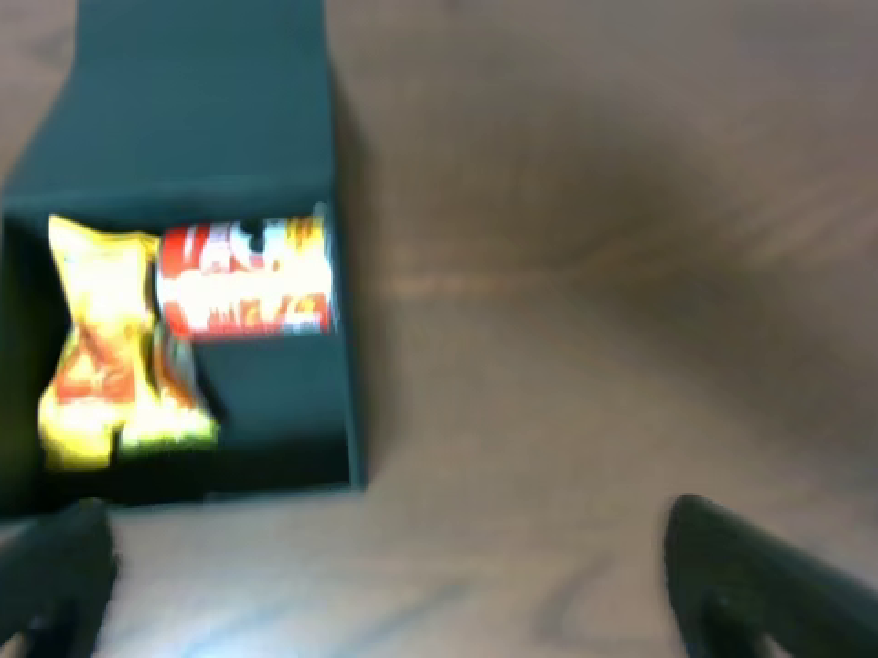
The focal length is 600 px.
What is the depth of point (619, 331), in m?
0.40
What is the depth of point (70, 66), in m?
0.47
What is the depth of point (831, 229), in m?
0.43
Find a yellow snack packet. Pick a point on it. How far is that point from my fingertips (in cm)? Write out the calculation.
Where the fingertips would meet: at (379, 544), depth: about 9.5 cm
Yellow snack packet: at (107, 403), depth: about 33.3 cm
Ahead = object depth - fingertip depth = 33.3 - 9.5 = 23.8 cm
Right of the fingertips: about -15.4 cm
Down from the fingertips: about 0.8 cm
Straight-line distance = sqrt(ahead^2 + right^2 + down^2) = sqrt(23.8^2 + (-15.4)^2 + 0.8^2) = 28.4 cm
